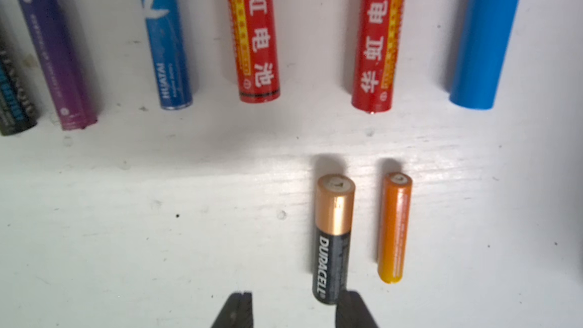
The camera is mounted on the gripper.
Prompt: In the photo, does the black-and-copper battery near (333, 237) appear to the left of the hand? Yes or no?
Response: No.

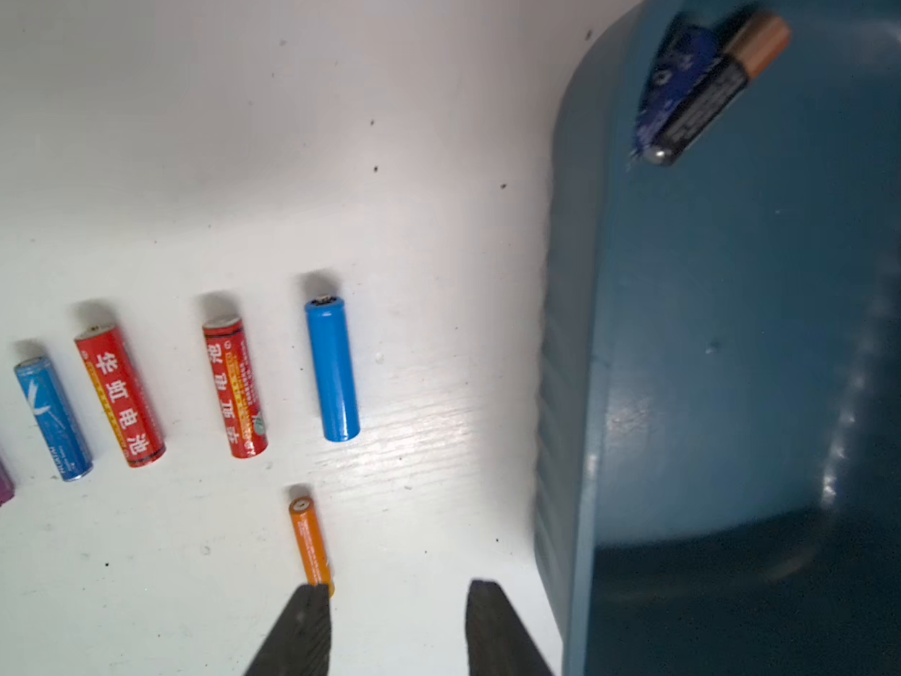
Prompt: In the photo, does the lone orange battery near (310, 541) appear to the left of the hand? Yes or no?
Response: Yes.

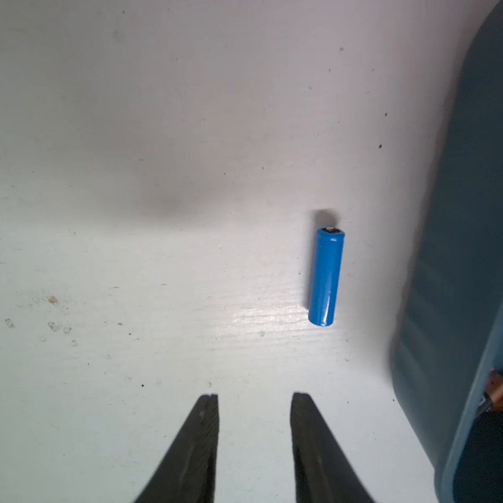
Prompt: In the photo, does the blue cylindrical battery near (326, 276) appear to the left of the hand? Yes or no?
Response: No.

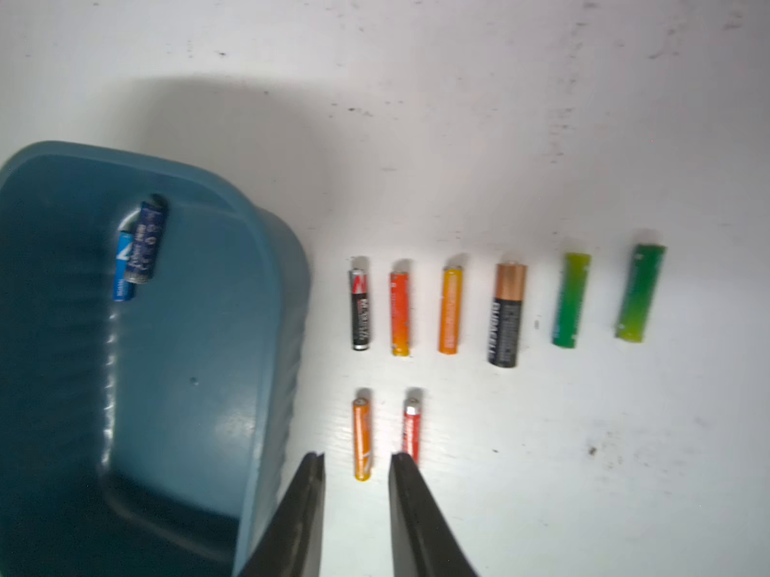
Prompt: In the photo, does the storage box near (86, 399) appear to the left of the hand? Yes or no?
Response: Yes.

